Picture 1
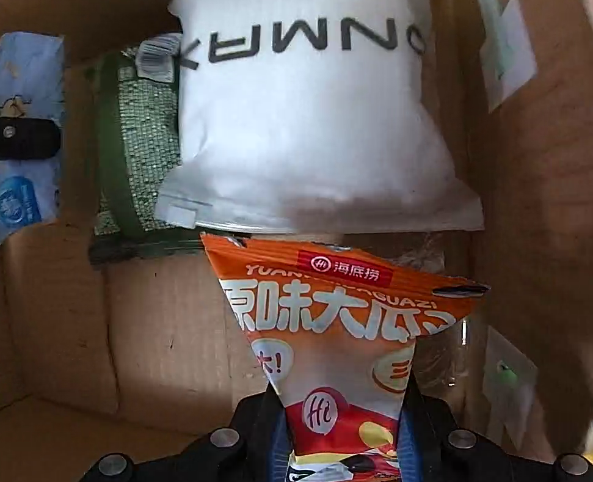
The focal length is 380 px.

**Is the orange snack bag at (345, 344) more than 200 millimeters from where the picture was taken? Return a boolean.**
False

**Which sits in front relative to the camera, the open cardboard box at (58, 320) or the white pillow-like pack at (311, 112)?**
white pillow-like pack

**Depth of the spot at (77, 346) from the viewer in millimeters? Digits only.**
213

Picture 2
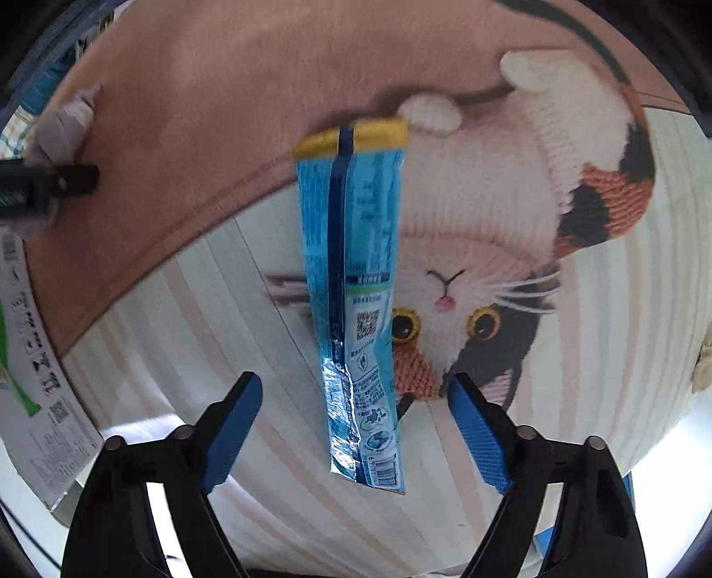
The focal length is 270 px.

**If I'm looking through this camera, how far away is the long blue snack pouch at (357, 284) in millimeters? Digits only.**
91

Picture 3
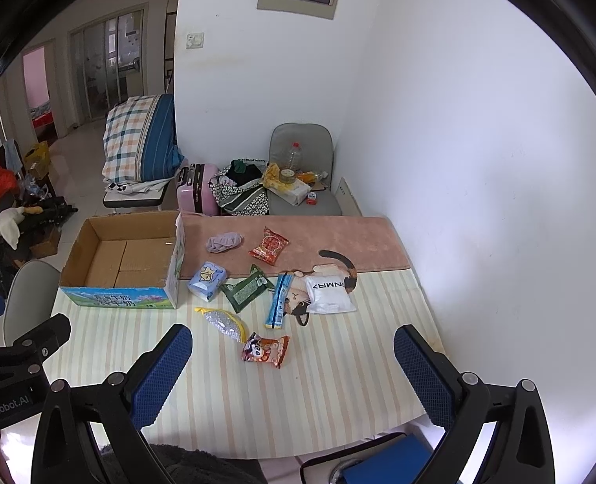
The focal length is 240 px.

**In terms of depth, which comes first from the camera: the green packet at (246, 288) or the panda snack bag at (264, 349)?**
panda snack bag

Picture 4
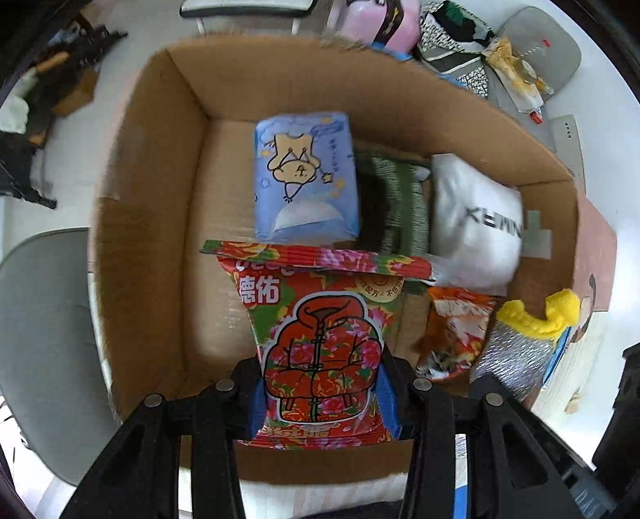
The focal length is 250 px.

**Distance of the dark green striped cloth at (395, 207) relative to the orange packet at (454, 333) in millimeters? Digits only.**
119

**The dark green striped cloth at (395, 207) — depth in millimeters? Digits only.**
173

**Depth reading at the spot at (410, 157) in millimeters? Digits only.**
212

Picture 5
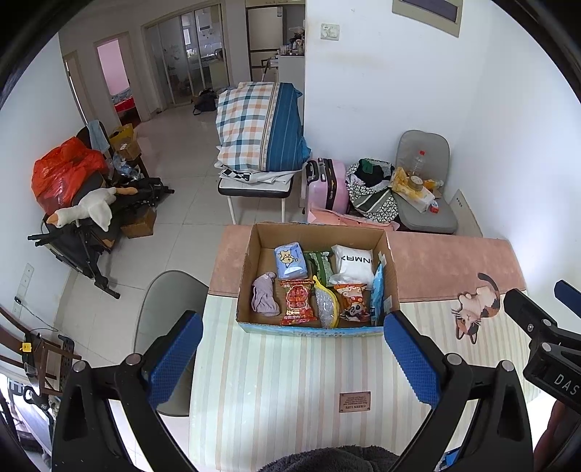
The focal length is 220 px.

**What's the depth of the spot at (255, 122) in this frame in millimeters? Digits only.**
1083

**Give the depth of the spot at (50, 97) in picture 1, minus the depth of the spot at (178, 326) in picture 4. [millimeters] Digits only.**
-23

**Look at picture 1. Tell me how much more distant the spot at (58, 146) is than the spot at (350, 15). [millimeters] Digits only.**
48

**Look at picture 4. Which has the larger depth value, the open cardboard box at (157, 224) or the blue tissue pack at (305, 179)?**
blue tissue pack

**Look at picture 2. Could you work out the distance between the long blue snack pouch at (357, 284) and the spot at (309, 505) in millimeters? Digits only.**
179

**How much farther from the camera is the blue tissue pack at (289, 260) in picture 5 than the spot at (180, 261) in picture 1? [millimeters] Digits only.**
378

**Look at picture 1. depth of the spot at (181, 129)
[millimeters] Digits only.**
127

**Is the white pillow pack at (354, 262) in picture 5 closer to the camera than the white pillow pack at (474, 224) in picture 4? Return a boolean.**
False

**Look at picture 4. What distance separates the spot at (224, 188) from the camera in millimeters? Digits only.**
190

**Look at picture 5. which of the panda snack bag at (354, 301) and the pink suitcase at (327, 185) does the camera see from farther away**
pink suitcase

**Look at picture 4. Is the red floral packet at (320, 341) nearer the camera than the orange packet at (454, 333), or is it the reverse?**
red floral packet

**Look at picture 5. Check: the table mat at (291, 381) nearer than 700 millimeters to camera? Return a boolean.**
True

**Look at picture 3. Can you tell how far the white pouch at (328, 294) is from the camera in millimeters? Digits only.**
607

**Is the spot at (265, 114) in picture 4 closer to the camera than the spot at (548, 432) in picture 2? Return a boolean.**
False

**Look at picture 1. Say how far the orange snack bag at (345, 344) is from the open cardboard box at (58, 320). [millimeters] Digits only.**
218

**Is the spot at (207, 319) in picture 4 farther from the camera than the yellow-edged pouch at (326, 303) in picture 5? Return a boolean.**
False

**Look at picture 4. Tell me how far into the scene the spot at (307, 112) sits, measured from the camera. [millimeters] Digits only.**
174

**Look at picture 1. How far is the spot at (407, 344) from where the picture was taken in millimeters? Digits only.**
90

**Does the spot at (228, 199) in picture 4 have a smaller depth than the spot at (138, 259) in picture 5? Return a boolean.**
True

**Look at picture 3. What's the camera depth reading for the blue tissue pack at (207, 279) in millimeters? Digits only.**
589

